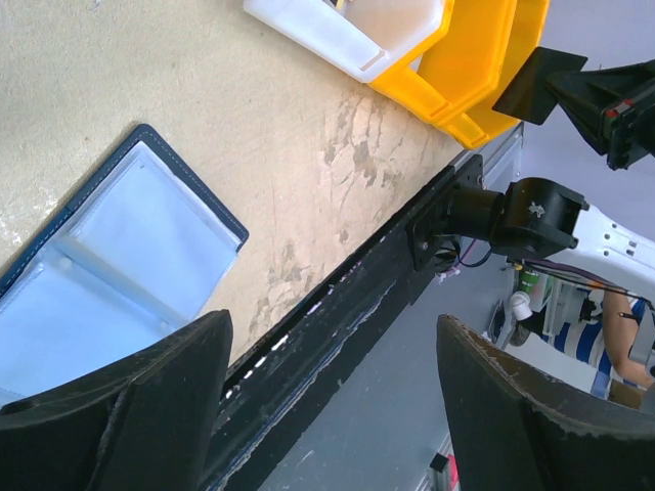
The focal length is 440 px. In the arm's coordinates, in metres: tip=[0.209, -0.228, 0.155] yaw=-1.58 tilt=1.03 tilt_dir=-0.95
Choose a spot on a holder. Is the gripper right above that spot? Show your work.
Holder: at (498, 63)
Going straight down, the gripper lands at: (119, 243)
Offset right in the picture: about 0.323 m
Offset up in the picture: about 0.108 m
Picture right, in the arm's axes = (cos(yaw), sin(yaw)) = (cos(-1.58), sin(-1.58)) = (-0.009, -1.000)
Picture up, in the arm's axes = (-sin(yaw), cos(yaw)) = (1.000, -0.009)
Move = offset right * picture right + offset up * picture up = 0.323 * (-0.009, -1.000) + 0.108 * (1.000, -0.009) = (0.105, -0.324) m
Target = tip + move = (0.209, -0.228) + (0.105, -0.324) = (0.314, -0.552) m
Length of the move = sqrt(0.105^2 + (-0.324)^2) = 0.341 m
Lined up (within 0.02 m)? 0.341 >= 0.02, so no
